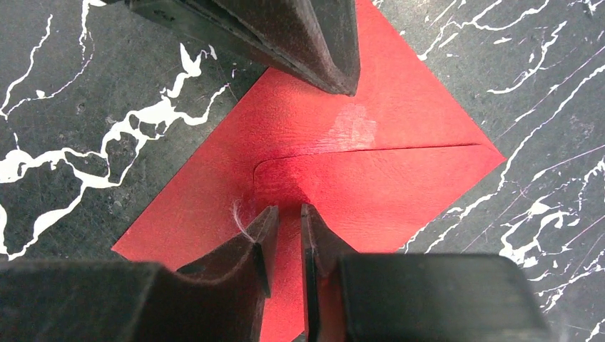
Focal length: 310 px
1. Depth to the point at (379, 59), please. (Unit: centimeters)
Somewhere near 13 centimeters.
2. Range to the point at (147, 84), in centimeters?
Around 13 centimeters.
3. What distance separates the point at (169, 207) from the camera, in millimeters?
Approximately 147 millimeters.
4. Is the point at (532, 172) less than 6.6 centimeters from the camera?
No.
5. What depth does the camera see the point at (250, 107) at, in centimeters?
Its depth is about 13 centimeters.
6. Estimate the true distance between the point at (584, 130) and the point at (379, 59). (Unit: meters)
It's about 0.11 meters.
